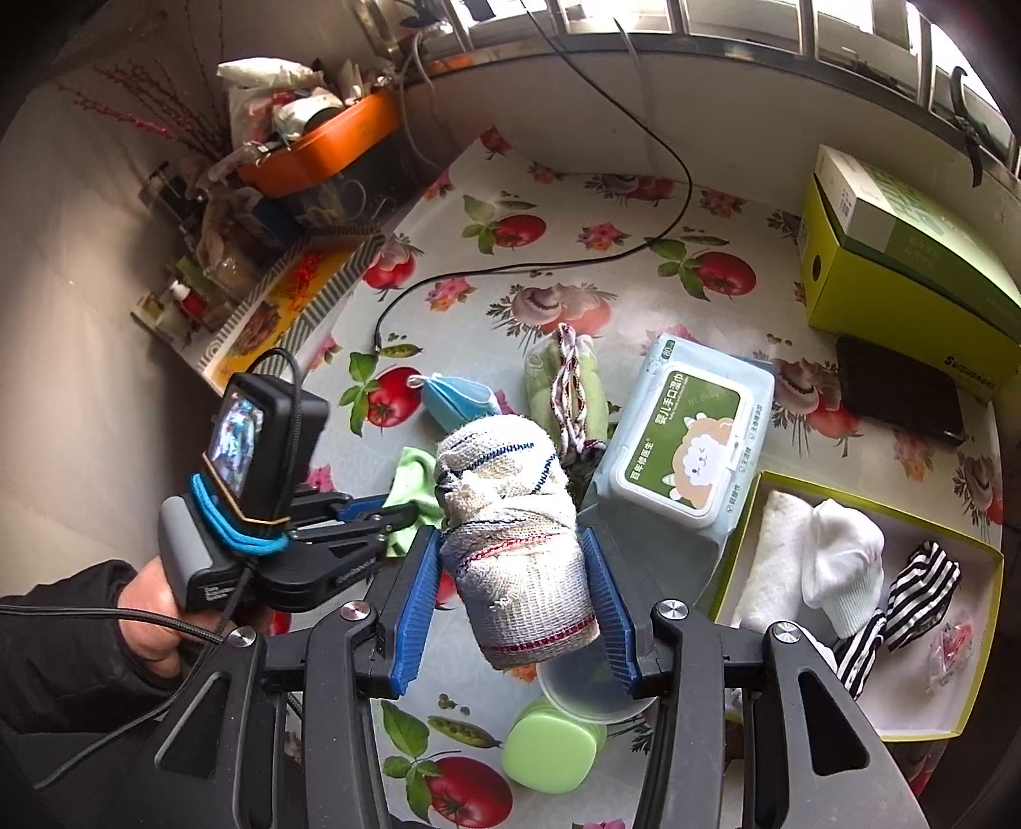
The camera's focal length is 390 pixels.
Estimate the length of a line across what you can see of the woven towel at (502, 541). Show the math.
Actual size: about 4.1 cm
Endpoints: (441, 555), (575, 525)
Apparent size = sqrt((575 - 441)^2 + (555 - 525)^2) = 137 px
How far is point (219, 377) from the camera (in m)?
0.514
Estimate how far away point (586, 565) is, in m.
0.110
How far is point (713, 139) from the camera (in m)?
0.311
